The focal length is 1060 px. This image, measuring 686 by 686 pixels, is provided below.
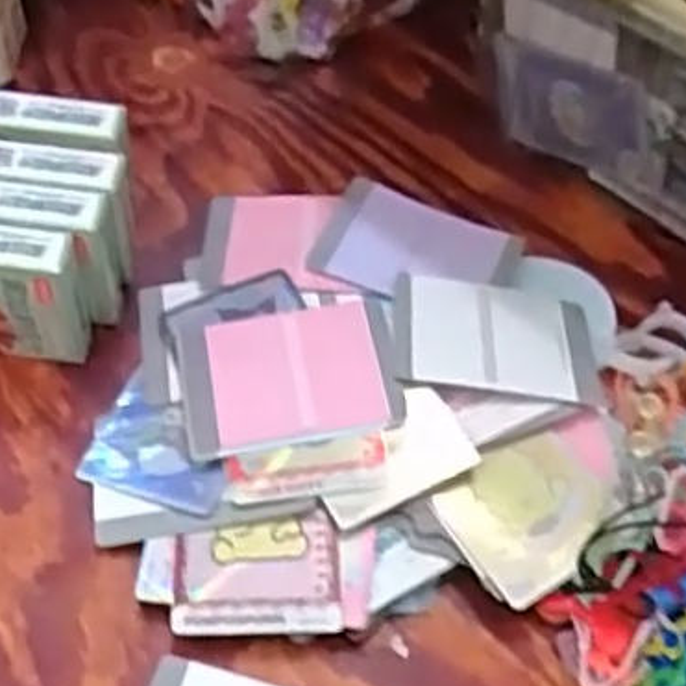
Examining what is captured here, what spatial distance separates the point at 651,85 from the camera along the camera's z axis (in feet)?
1.552

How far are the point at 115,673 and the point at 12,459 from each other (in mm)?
103

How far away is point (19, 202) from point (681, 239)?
31.0 cm

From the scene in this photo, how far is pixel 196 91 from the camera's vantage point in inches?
22.74

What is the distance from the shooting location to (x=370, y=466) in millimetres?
417

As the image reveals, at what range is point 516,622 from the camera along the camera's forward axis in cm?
40.6

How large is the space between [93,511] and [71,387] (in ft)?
0.210

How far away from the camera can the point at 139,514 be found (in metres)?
0.414

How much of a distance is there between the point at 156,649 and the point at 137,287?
0.171 metres

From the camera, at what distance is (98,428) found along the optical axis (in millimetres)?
442

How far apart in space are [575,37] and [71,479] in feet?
0.976

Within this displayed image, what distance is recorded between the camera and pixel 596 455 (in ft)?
1.447

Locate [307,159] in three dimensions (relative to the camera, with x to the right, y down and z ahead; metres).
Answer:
(-0.019, -0.094, 0.546)

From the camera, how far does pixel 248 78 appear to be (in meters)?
0.581

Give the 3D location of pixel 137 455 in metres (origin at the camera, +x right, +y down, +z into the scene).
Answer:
(-0.085, 0.047, 0.429)

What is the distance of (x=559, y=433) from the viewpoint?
1.444 feet

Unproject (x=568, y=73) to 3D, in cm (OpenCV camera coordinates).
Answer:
(10.2, -12.3, 49.4)
